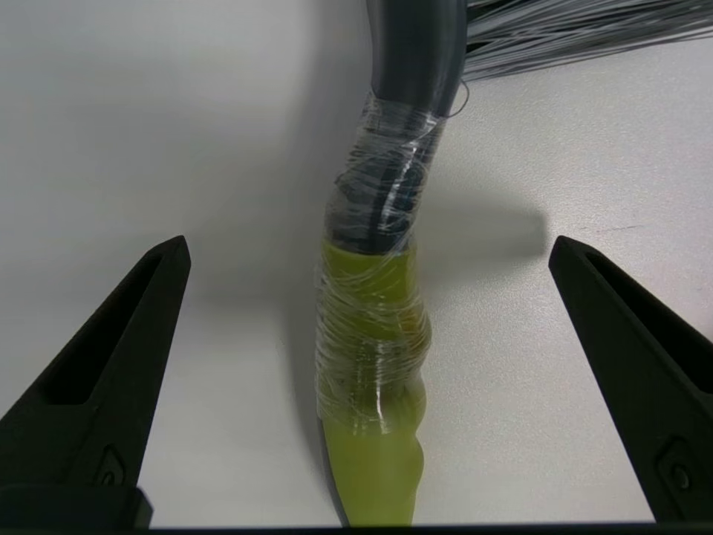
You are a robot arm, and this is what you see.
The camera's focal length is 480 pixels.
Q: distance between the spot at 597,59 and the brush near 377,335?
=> 88 mm
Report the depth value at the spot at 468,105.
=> 124 mm
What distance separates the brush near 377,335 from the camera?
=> 107 mm
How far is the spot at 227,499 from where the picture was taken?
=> 162 mm
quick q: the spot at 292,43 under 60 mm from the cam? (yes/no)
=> no
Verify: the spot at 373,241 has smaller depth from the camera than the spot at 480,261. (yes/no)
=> yes
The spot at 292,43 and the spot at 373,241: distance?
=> 56 mm
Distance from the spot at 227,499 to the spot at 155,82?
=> 134 mm
